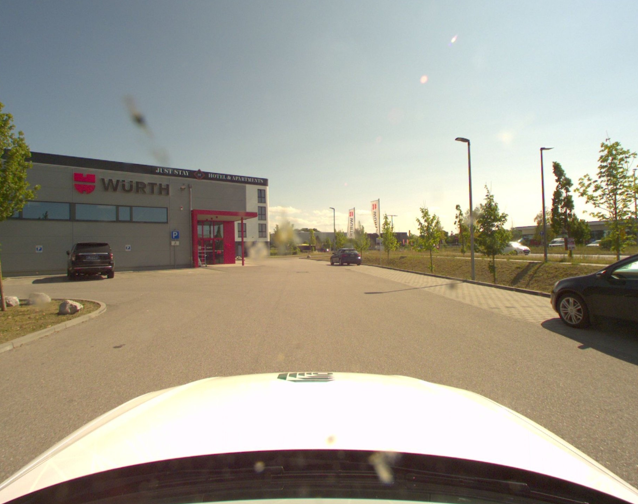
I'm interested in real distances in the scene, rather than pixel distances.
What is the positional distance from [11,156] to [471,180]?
15.5m

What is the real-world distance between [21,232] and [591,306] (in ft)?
84.9

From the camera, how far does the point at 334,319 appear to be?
707 centimetres

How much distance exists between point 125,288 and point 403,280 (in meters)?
11.4

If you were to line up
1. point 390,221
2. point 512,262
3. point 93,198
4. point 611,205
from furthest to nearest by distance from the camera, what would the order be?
1. point 390,221
2. point 512,262
3. point 93,198
4. point 611,205

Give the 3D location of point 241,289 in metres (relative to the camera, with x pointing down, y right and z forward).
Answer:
(1.35, -2.90, 12.42)

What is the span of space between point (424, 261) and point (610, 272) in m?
28.4

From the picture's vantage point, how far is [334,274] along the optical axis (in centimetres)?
1868

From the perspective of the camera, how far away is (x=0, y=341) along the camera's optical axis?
5.51 metres

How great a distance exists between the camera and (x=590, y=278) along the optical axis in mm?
5983

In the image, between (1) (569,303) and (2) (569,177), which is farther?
(2) (569,177)

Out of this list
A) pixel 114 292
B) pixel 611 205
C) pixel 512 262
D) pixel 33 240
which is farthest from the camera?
pixel 512 262

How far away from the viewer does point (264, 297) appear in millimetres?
10402

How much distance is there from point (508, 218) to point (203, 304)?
58.2ft

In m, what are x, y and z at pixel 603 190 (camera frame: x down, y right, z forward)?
(-2.29, 10.58, 13.27)

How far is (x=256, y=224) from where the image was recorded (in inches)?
2428

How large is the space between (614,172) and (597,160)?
2.69 feet

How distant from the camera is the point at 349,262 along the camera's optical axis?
28.5 metres

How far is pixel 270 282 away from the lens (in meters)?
14.7

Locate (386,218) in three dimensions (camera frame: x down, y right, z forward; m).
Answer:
(-3.36, 6.74, 34.52)

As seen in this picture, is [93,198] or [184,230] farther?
[184,230]

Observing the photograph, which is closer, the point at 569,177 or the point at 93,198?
the point at 93,198

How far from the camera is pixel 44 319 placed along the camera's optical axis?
23.5 ft
